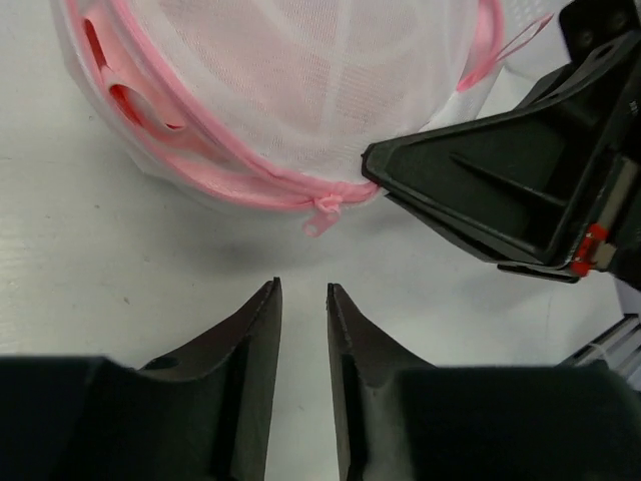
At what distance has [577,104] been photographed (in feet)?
0.50

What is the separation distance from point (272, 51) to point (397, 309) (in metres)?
0.24

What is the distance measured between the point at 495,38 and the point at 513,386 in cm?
18.9

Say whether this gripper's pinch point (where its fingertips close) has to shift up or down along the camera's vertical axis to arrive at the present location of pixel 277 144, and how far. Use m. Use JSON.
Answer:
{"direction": "up", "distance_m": 0.051}

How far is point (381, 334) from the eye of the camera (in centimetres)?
9.4

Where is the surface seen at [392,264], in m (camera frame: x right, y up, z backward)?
(0.059, -0.017, -0.319)

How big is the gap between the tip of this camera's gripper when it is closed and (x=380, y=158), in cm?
5.8

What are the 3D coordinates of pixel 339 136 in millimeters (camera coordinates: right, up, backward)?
(7, 39, -143)

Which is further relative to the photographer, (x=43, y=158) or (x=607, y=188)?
(x=43, y=158)

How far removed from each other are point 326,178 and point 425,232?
225mm

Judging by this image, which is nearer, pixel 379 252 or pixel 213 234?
pixel 213 234

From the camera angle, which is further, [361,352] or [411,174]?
[411,174]

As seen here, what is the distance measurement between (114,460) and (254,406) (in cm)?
6.1

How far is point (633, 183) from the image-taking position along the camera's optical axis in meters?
0.15

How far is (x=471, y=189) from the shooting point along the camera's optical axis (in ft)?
0.52

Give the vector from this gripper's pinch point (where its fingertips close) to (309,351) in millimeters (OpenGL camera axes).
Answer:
(0, -54, -111)

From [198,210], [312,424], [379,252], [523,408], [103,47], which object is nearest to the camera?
[523,408]

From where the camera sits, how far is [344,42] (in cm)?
13.0

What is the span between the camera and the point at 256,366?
100 mm

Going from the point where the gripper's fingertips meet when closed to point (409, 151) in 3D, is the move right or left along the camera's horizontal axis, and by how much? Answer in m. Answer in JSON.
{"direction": "right", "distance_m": 0.041}

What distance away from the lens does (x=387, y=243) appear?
1.048ft

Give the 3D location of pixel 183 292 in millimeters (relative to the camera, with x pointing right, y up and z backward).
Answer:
(-76, -27, -218)

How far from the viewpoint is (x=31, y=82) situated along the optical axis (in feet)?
0.63

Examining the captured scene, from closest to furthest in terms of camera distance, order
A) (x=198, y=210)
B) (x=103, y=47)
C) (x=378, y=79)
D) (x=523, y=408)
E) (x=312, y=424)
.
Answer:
(x=523, y=408), (x=103, y=47), (x=378, y=79), (x=198, y=210), (x=312, y=424)

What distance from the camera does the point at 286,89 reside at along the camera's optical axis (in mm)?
127

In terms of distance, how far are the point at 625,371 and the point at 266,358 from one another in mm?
660

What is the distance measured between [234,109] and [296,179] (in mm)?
31
